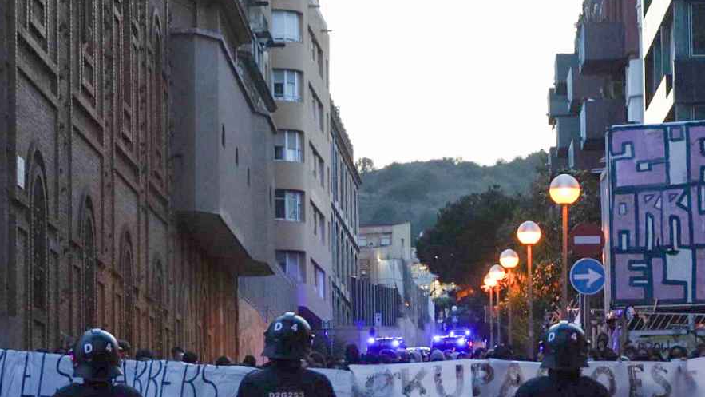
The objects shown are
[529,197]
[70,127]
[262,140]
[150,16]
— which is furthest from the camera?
[529,197]

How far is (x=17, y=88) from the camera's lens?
94.7 feet

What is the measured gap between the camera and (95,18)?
38.2 meters

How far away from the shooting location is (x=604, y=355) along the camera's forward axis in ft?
82.4

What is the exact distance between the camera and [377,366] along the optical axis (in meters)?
23.0

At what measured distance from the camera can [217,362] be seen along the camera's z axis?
2472cm

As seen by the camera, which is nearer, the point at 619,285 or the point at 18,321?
the point at 18,321

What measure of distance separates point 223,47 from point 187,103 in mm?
2489

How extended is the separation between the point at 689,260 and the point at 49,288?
39.9 feet

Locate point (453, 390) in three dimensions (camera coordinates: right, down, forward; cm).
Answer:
(118, 225, 2264)

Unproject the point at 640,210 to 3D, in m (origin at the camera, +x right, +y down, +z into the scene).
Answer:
(5.48, 0.23, 36.53)

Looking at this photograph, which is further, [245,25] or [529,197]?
[529,197]

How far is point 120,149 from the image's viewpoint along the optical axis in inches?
1617

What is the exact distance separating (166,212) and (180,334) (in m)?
4.30

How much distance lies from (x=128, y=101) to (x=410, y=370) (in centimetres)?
2127

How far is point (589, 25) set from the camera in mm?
69937

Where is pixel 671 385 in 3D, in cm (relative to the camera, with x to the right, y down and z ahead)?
(381, 224, 2294)

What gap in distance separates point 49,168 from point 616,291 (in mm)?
11420

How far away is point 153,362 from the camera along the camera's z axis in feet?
75.2

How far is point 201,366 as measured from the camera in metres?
22.9

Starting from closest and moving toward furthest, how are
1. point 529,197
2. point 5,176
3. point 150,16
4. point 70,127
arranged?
point 5,176
point 70,127
point 150,16
point 529,197

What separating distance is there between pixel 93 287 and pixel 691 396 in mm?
16903

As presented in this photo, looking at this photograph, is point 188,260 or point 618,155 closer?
point 618,155
